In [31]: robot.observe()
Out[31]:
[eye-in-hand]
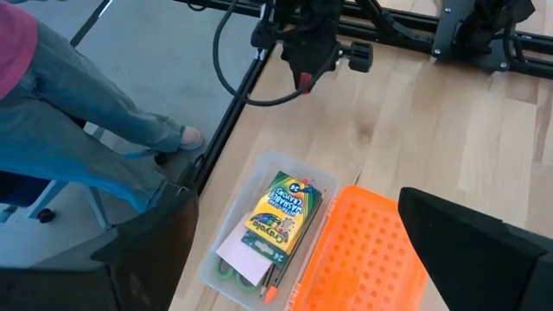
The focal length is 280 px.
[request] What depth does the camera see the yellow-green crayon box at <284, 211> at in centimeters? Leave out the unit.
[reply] 39.7
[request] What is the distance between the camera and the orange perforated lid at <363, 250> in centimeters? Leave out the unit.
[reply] 40.6
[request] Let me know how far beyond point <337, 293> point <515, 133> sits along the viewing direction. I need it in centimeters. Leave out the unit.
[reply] 6.5
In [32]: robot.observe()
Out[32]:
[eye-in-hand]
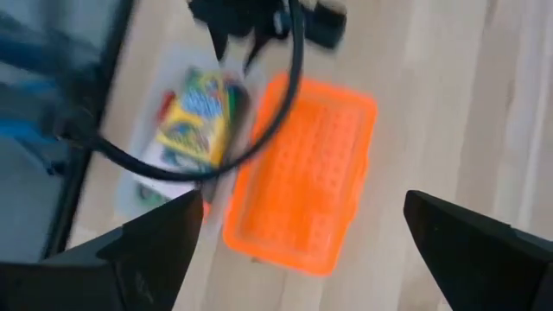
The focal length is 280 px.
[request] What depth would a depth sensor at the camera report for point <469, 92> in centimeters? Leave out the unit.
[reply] 37.8
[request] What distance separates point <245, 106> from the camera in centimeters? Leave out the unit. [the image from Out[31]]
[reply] 53.5
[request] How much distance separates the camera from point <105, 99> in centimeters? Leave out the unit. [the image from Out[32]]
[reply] 38.6
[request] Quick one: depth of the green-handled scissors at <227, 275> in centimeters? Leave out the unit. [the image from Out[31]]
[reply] 40.5
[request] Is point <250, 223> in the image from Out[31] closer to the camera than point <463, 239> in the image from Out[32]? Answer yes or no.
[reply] No
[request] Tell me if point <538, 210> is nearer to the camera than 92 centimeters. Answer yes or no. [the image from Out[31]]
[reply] Yes
